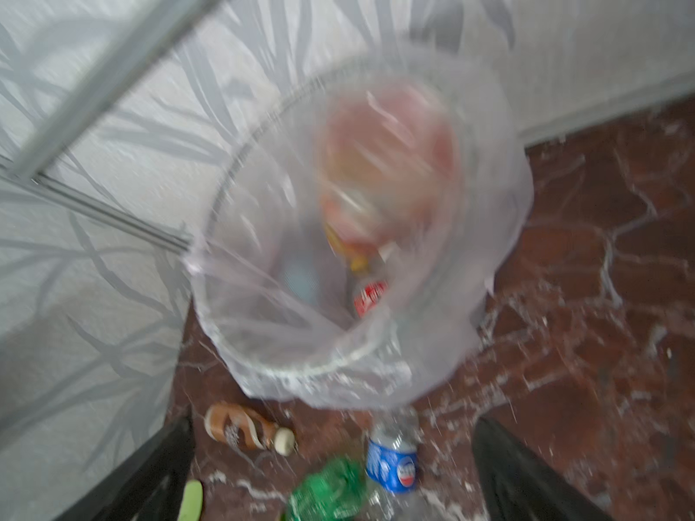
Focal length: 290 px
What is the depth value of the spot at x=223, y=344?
~21.9 centimetres

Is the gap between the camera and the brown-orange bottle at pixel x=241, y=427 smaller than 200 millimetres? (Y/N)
N

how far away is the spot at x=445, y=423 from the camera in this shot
~38.4 centimetres

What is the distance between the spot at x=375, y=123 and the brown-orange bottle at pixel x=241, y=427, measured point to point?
~47.5 centimetres

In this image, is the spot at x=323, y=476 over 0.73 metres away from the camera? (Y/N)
N

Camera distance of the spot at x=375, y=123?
~28.5 centimetres

